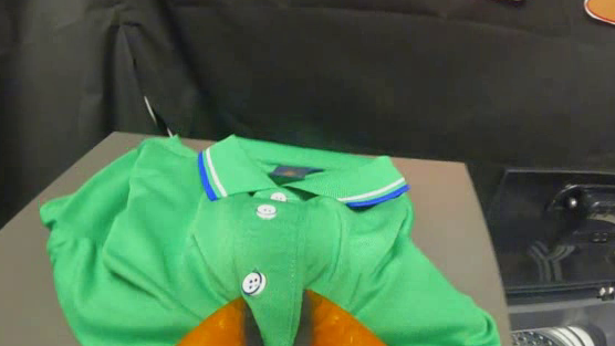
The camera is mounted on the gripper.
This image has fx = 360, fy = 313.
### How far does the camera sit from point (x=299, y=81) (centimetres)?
83.6 cm

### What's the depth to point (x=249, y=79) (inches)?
33.7 in

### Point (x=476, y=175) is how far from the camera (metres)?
0.896 m

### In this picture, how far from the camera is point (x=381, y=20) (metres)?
0.697 m

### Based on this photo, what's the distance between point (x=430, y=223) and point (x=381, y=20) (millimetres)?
600 mm

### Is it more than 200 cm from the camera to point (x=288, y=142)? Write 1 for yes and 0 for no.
0

